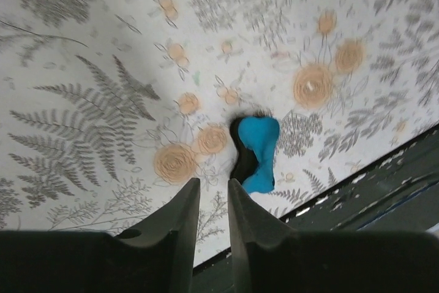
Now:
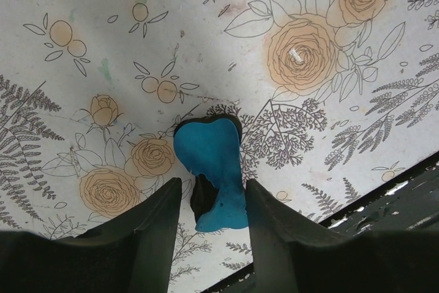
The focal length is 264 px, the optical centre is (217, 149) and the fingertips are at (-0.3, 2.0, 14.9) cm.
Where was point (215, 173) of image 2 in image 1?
[258, 152]
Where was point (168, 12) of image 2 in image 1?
[242, 50]
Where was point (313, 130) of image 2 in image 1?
[313, 133]
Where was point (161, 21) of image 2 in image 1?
[238, 55]
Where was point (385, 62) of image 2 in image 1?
[357, 97]
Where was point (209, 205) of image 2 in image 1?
[250, 173]
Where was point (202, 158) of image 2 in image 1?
[252, 140]
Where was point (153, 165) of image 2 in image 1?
[211, 145]
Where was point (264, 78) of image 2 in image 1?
[290, 97]
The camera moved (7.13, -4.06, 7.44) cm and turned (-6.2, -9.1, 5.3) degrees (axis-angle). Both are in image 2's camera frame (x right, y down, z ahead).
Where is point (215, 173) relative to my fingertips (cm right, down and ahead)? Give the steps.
Same point in image 1: (258, 152)
Lens distortion: small
Corrected for the turn = (258, 152) rotated by (6.2, 9.1, -5.3) degrees = (301, 117)
Disparity in x = 301 - 215 = 86 px
Pixels from centre = 301 - 217 = 84 px
Depth = (focal length * move right - pixels from centre * move ahead) / disparity = (264 * 7.13 - 84 * 7.44) / 86 = (1882.32 - 624.96) / 86 = 1257.36 / 86 = 14.6 cm
Right of the camera = (x - centre x) * depth / focal length = (215 - 217) * 14.6 / 264 = -0.1 cm
Down from the camera = (y - centre y) * depth / focal length = (173 - 149) * 14.6 / 264 = 1.3 cm
Offset = (right, down, depth) - fingertips = (-0.1, 1.3, 14.6) - (-0.3, 2.0, 14.9) = (0.2, -0.7, -0.3) cm
Would the fingertips close on that exact spot? yes
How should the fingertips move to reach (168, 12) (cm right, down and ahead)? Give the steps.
Same point in image 1: (242, 50)
Lens distortion: small
Corrected for the turn = (242, 50) rotated by (6.2, 9.1, -5.3) degrees = (276, 9)
Disparity in x = 276 - 168 = 108 px
Pixels from centre = 276 - 217 = 59 px
Depth = (focal length * move right - pixels from centre * move ahead) / disparity = (264 * 7.13 - 59 * 7.44) / 108 = (1882.32 - 438.96) / 108 = 1443.36 / 108 = 13.4 cm
Right of the camera = (x - centre x) * depth / focal length = (168 - 217) * 13.4 / 264 = -2.5 cm
Down from the camera = (y - centre y) * depth / focal length = (12 - 149) * 13.4 / 264 = -7.0 cm
Offset = (right, down, depth) - fingertips = (-2.5, -7.0, 13.4) - (-0.3, 2.0, 14.9) = (-2.2, -9.0, -1.5) cm
Would the fingertips close on that exact spot? no
